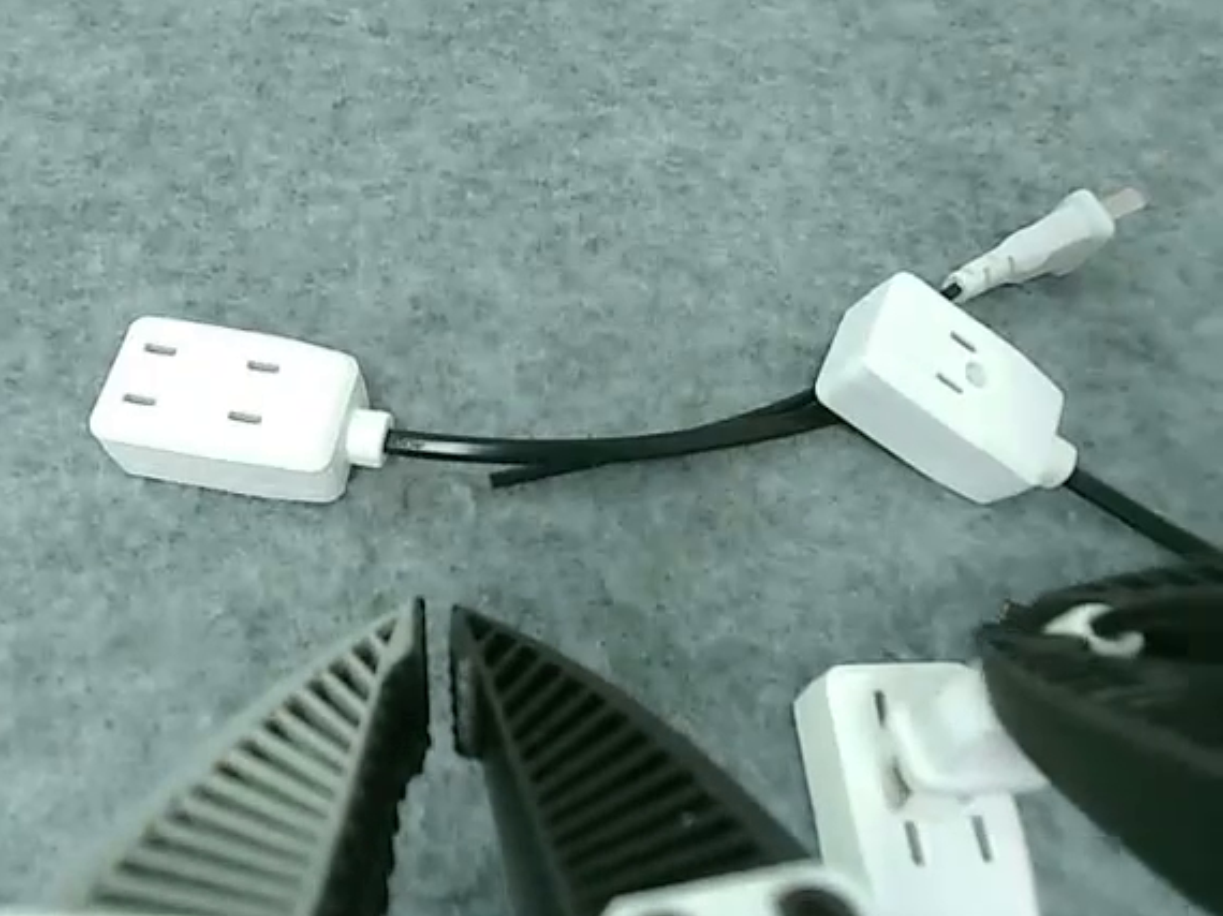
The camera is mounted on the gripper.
**Question:** Along the viewing direction, how far away is the white two-socket outlet block located at (945,865)?
**Answer:** 15.8 cm

**Question:** I'm about to grab the white plug located at (209,406). How wide is it?
**Answer:** 3.3 cm

**Question:** Estimate how far the white plug located at (209,406) lies from the white two-socket outlet block located at (945,865) in the physical scene.
**Answer:** 15.5 cm

